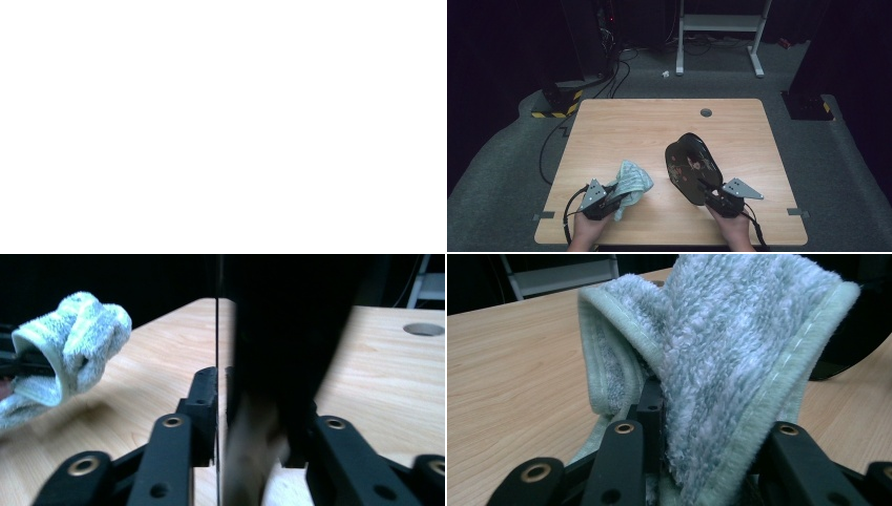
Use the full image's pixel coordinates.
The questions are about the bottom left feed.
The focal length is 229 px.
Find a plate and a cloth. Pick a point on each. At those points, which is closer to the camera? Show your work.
Plate: at (283, 333), depth: about 5.3 cm
Cloth: at (73, 342), depth: about 17.9 cm
Comparison: 5.3 < 17.9
Answer: plate
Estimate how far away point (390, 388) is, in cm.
25.2
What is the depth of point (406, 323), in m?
0.367
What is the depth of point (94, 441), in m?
0.260
